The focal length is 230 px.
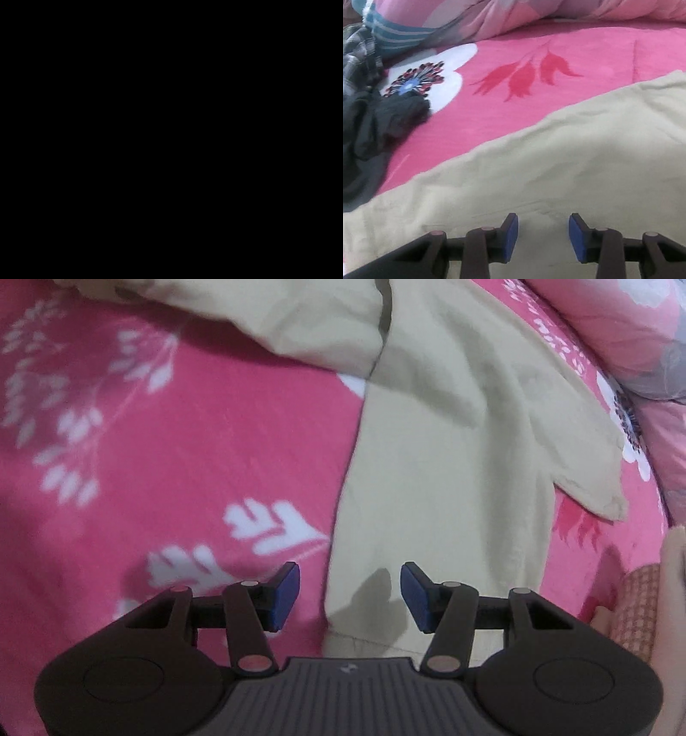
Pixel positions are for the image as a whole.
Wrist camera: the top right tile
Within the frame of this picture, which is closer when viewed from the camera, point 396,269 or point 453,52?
point 396,269

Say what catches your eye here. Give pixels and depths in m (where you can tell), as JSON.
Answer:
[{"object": "plaid shirt", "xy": [353, 60]}, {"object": "dark garment", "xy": [364, 129], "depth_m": 0.256}, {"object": "pink floral bedspread", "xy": [571, 55], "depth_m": 0.356}]

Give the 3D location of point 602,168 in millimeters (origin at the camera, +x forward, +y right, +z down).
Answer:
(189, 76, 24)

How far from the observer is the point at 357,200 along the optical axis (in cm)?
22.7

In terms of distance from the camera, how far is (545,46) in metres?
0.39

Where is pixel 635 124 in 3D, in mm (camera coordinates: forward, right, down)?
(214, 123, -18)

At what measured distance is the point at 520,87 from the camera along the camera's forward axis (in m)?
0.32

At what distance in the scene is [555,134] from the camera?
22.3cm

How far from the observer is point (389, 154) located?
0.947 feet

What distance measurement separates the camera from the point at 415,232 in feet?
0.55

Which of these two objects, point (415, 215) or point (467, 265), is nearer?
point (467, 265)

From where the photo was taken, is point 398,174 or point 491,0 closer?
point 398,174

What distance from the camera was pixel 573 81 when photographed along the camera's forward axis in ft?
1.02

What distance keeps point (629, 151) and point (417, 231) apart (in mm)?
197

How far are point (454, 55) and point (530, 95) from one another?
0.23 metres

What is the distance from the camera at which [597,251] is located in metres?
0.09

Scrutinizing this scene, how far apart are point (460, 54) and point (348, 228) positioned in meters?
0.37

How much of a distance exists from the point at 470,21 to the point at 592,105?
12.98 inches
